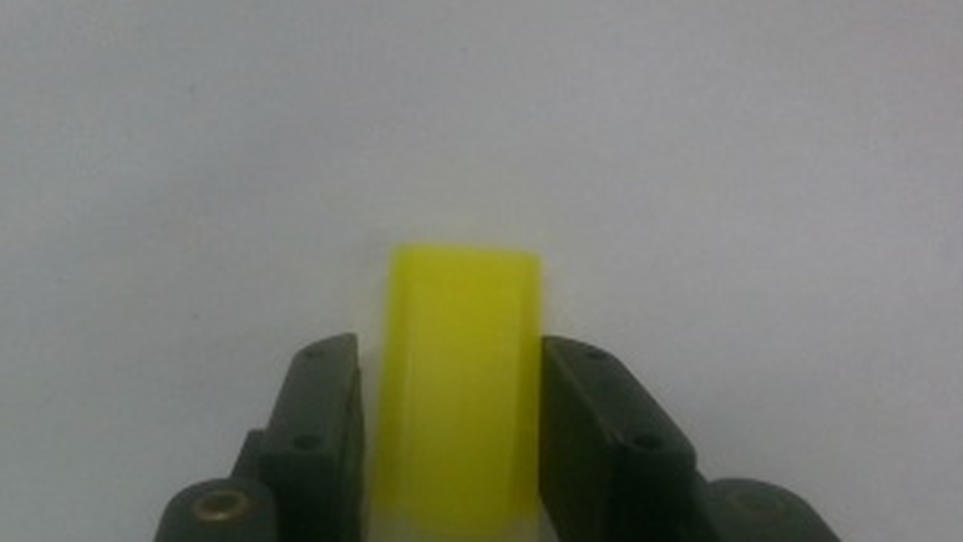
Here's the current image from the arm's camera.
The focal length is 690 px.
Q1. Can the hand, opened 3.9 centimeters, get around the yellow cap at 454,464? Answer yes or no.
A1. Yes

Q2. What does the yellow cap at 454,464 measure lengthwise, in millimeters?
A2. 38 millimeters

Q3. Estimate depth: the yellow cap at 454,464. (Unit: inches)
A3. 3.6 inches

